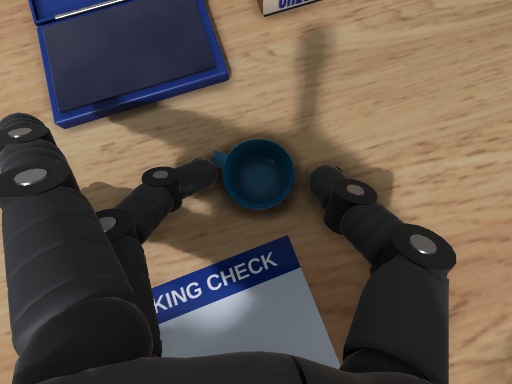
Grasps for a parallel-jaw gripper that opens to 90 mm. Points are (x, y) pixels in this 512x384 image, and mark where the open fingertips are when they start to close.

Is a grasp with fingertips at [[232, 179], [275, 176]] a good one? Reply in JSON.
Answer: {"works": false, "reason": "too_narrow"}

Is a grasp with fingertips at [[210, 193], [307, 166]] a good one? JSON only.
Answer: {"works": true}

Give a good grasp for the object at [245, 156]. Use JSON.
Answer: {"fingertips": [[197, 180], [311, 176]]}

